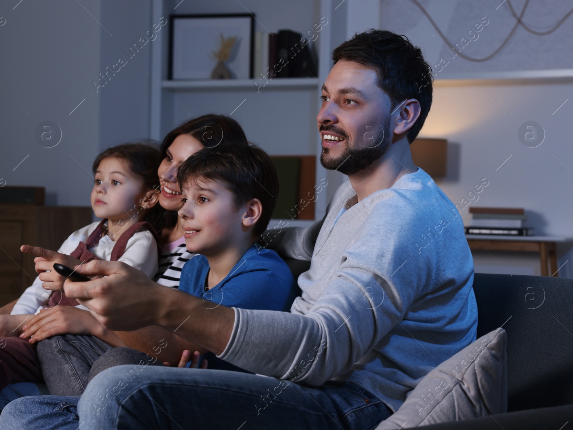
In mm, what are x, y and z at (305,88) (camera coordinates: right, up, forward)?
(114, 760, 3535)

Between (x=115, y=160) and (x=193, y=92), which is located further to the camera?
(x=193, y=92)

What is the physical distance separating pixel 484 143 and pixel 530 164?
0.96 feet

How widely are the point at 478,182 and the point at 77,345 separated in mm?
2837

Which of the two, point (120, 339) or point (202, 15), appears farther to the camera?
point (202, 15)

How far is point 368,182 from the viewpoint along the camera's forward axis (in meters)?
1.27

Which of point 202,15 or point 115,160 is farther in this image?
point 202,15

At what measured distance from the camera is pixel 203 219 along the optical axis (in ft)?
4.67

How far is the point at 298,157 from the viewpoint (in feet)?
11.4

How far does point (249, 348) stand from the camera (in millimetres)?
835

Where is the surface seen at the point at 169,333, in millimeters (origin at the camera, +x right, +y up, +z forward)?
(-245, -247, 1238)

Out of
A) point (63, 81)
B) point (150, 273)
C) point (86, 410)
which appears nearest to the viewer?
point (86, 410)

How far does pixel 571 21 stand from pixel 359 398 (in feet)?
10.1

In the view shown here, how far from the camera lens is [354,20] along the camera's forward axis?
11.1ft

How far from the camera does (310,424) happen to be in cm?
93

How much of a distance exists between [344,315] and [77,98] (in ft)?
8.17

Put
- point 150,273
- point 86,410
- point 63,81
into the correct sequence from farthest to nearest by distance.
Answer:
point 63,81 → point 150,273 → point 86,410

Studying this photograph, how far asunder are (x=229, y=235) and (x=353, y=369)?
1.66 feet

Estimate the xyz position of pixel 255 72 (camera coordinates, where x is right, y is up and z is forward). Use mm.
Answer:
(-182, 849, 3515)

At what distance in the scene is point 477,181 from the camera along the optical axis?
3612 millimetres

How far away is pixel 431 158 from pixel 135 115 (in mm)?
1711

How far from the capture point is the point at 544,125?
347 centimetres

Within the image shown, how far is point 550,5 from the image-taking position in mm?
3355
